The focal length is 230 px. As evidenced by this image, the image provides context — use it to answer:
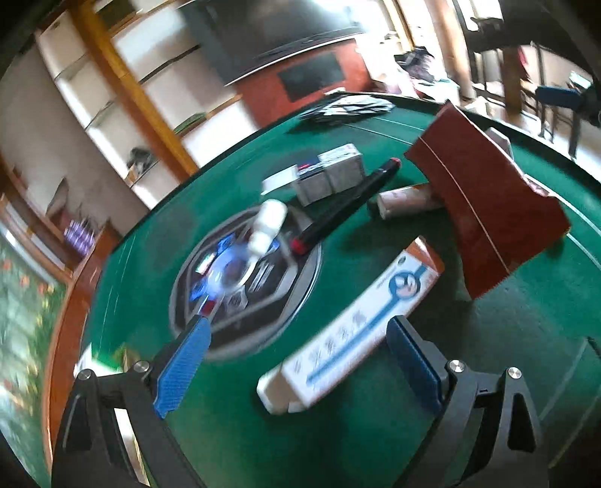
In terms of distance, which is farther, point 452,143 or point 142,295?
point 142,295

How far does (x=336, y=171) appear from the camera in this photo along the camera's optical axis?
0.731 feet

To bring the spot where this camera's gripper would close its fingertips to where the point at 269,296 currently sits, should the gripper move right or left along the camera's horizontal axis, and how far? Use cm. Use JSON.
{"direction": "left", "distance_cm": 2.4}

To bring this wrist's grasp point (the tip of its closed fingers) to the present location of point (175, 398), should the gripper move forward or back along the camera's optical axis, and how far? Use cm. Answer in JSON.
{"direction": "back", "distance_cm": 6.5}

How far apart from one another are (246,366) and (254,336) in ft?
0.083

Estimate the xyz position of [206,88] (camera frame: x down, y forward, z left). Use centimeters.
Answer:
(-104.4, 111.4, 58.8)

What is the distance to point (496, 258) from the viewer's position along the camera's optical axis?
0.101 metres

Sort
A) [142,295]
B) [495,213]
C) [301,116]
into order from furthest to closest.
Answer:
[301,116] → [142,295] → [495,213]

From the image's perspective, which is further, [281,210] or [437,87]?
[437,87]

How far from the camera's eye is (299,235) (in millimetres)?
204

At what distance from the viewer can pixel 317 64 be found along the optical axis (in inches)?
50.01

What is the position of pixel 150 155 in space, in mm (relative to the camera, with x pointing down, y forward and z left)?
(-597, 1115, 916)

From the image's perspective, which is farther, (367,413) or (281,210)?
(281,210)

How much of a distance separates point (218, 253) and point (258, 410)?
182 millimetres

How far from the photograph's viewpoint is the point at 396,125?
0.963 ft

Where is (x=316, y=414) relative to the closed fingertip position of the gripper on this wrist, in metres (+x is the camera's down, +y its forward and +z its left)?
(0.065, -0.015, -0.011)

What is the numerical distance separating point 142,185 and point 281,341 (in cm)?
151.3

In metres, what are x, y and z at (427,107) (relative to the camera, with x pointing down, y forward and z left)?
(-0.250, 0.297, -0.223)

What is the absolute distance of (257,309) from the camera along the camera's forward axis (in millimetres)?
186

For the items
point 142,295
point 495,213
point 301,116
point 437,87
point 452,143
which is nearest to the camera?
point 495,213

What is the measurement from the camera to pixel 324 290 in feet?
0.567

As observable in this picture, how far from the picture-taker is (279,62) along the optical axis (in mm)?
1172

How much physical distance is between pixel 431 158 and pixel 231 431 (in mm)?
270

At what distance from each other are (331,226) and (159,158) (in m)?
1.418

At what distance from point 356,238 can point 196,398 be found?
7.60 inches

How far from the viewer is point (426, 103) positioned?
0.302 metres

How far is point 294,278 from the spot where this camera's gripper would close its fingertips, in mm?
63
